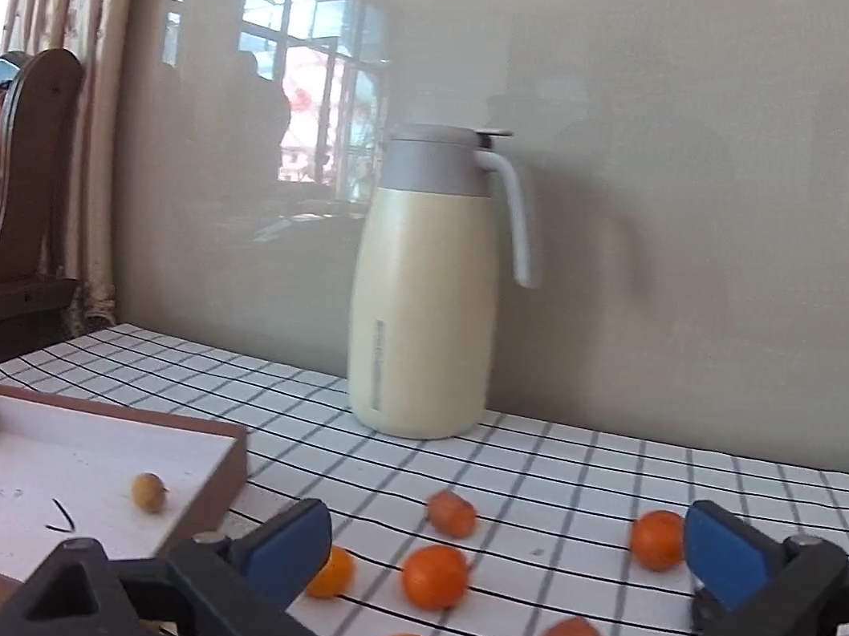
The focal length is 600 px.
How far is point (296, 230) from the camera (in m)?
0.683
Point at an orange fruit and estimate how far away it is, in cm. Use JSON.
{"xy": [433, 575], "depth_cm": 32.0}
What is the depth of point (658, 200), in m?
0.571
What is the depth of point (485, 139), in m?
0.495
